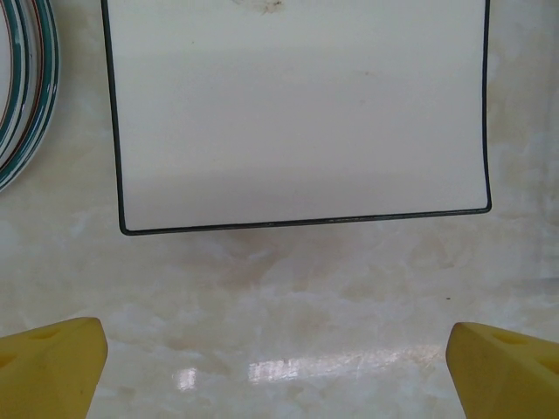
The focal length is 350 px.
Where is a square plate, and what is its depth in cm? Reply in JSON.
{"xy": [297, 113], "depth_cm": 19.4}
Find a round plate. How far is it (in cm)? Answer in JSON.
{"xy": [26, 96], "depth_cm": 17.6}
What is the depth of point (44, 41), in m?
0.178
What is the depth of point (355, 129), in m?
0.195
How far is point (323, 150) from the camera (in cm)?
19.6
